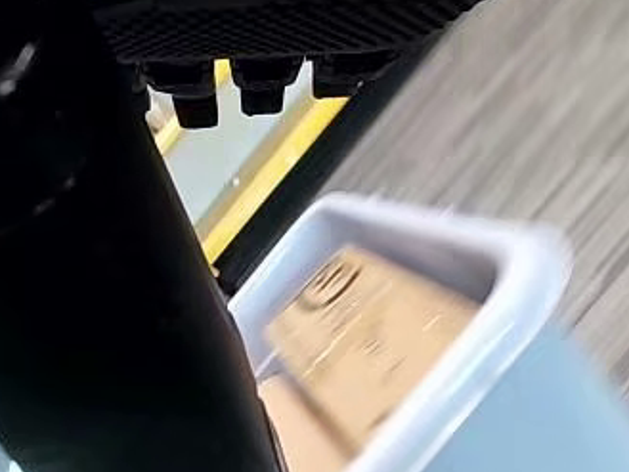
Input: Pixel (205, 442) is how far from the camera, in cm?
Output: about 6.0 cm
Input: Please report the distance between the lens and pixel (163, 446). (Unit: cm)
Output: about 5.7 cm
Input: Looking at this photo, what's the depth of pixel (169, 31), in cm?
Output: about 6.0 cm
